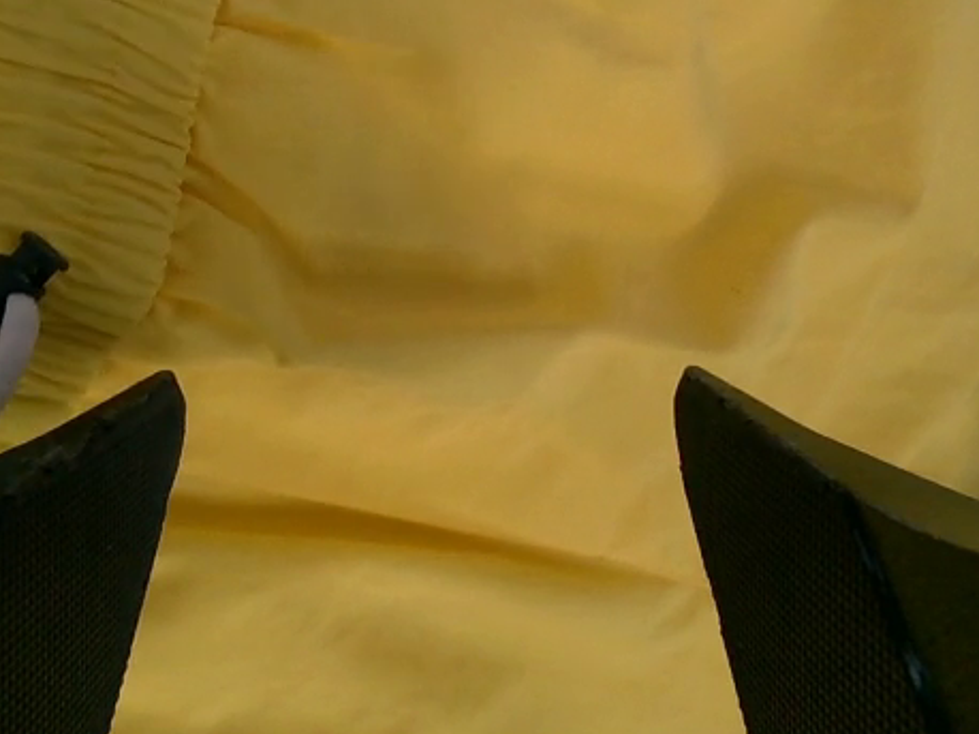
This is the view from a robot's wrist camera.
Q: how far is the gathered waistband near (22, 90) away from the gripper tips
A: approx. 0.085 m
